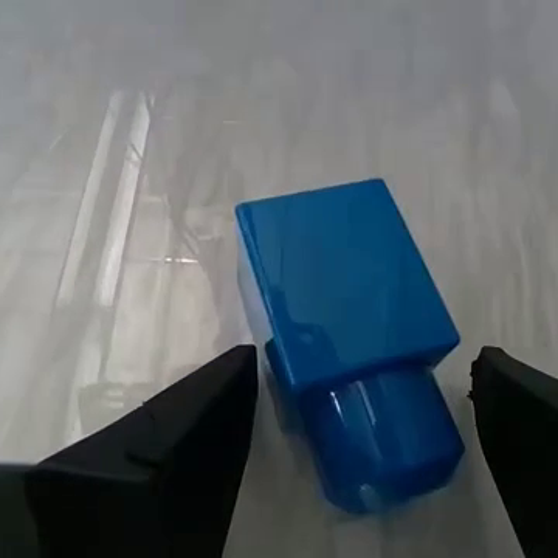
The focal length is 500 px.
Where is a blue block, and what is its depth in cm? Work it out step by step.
Pixel: (347, 335)
Opposite edges: (322, 189), (402, 501)
Size in the image = √((402 − 322)² + (501 − 189)²) = 322 px
Real size ≈ 5.7 cm
Distance from the camera = focal length × real size ÷ size in the image = 500 × 5.7 ÷ 322 = 8.9 cm
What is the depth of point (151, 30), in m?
0.164
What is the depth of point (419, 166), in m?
0.147
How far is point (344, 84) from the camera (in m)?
0.160
